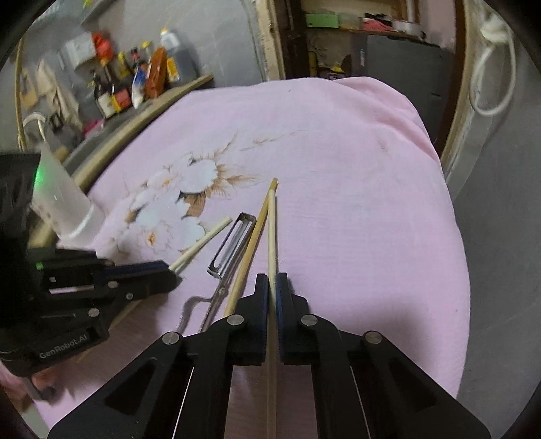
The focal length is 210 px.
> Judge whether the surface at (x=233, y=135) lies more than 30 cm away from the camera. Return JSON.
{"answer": false}
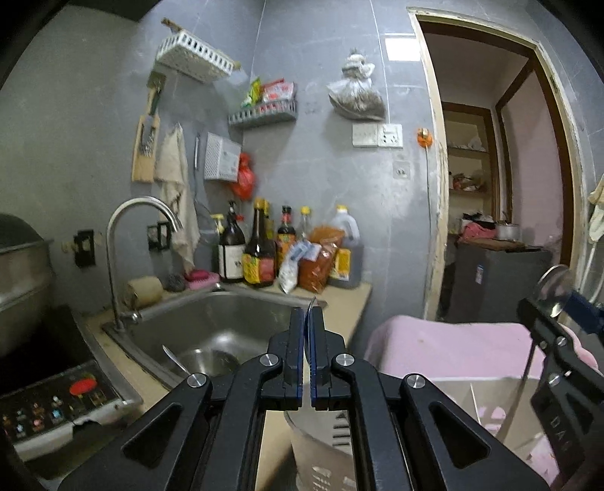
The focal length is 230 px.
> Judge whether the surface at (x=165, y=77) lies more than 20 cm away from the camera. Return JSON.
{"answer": true}
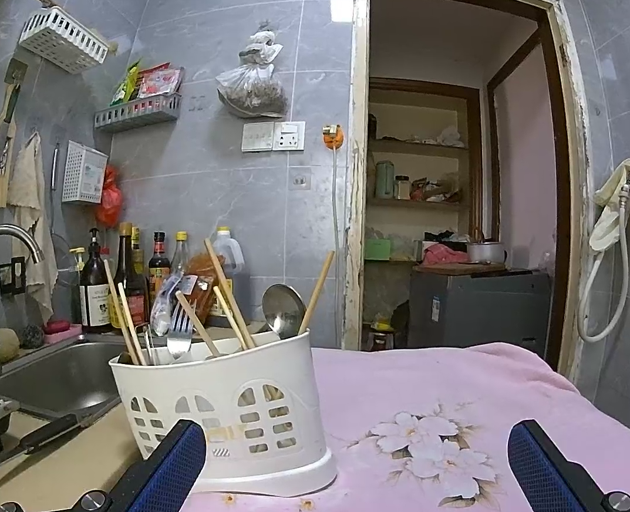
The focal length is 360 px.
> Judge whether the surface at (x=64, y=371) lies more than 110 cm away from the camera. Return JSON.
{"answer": false}
